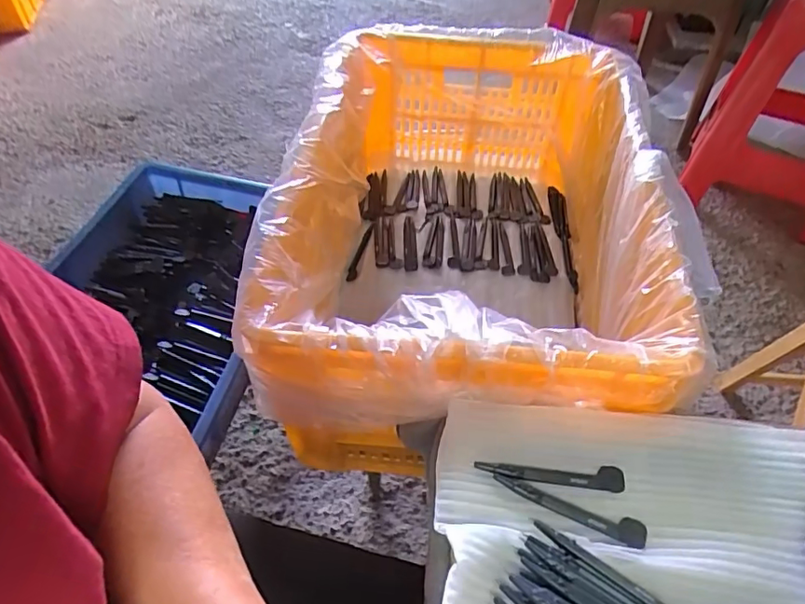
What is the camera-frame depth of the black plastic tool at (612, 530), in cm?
34.5
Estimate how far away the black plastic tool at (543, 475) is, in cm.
35.6
